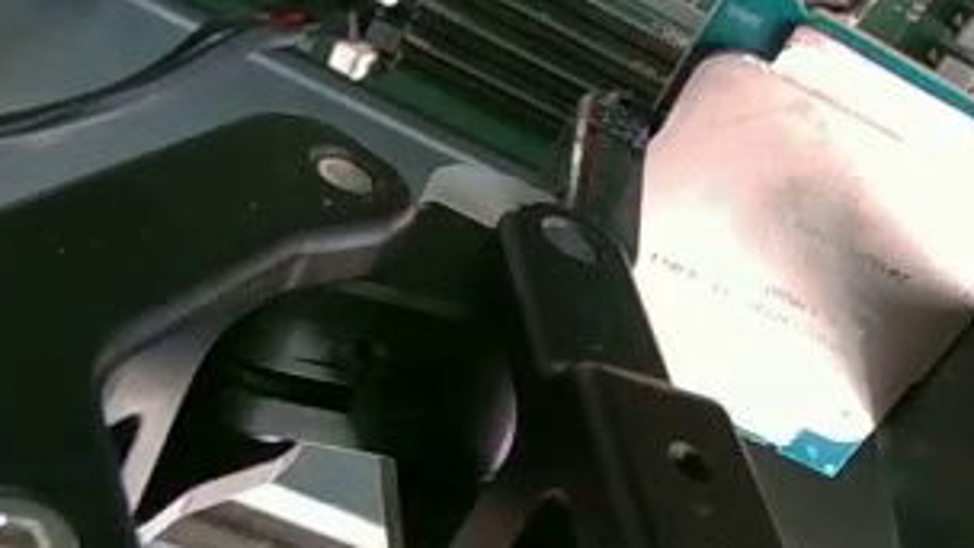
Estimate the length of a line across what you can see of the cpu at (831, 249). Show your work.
Actual size: about 4.4 cm
Edges: (649, 144), (962, 325)
Size in pixels = sqrt((962 - 649)^2 + (325 - 144)^2) = 362 px
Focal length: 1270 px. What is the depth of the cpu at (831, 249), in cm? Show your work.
Distance from the camera = focal length * actual size / size in pixels = 1270 * 4.4 / 362 = 15.4 cm
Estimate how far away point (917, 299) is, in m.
0.151
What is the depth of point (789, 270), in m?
0.149
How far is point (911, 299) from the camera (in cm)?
15.1
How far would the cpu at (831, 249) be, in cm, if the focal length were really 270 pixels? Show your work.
Distance from the camera = focal length * actual size / size in pixels = 270 * 4.4 / 362 = 3.3 cm
